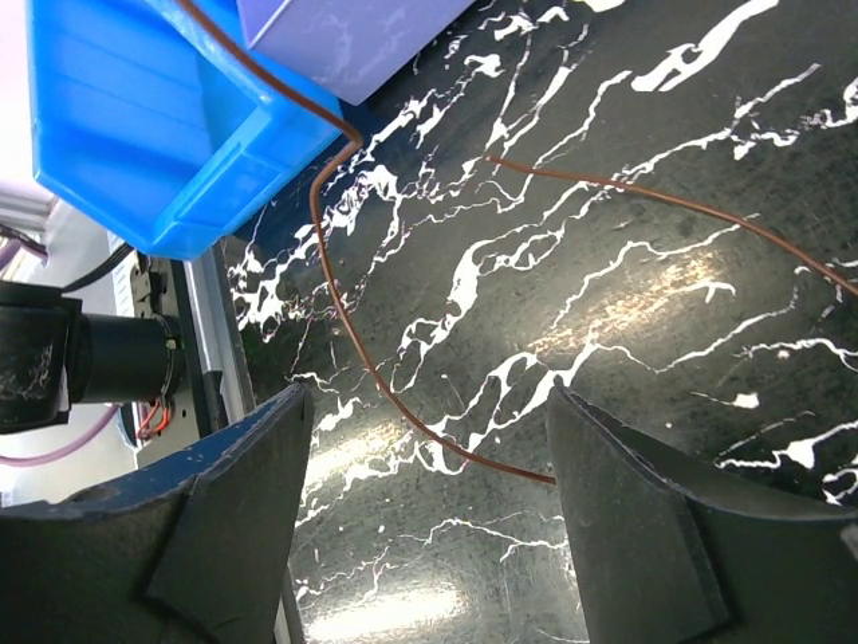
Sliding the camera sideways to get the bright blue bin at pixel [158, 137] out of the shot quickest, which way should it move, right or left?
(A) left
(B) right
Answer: (B) right
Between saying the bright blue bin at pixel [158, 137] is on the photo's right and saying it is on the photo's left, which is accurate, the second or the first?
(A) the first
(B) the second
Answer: (B) the second
